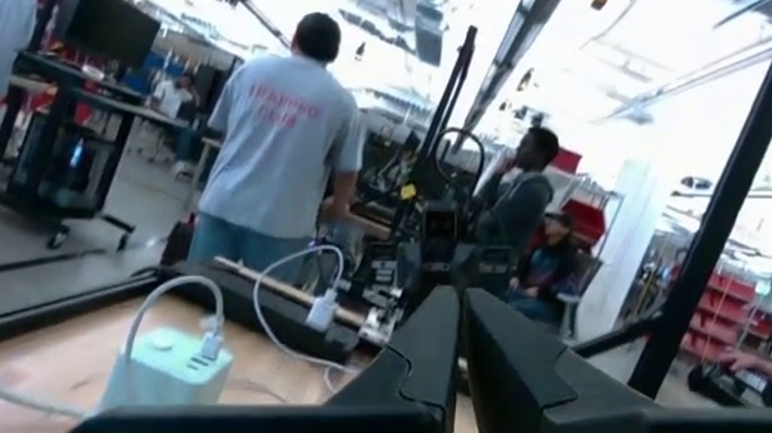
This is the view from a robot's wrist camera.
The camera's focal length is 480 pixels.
Which way and how far, horizontally and vertically, to line the fingers up with the white charger block at 169,377? Reply in plain English. Answer: Pointing the fingers straight at the white charger block at 169,377 calls for a shift of 7.3 inches to the left and 6.3 inches down.
How far ahead of the fingertips is the white charger block at 169,377, measured along the gripper's pointing direction? Reply in plain English. Answer: Measured along the approach axis, the fingertips are short of the white charger block at 169,377 by 7.1 inches.
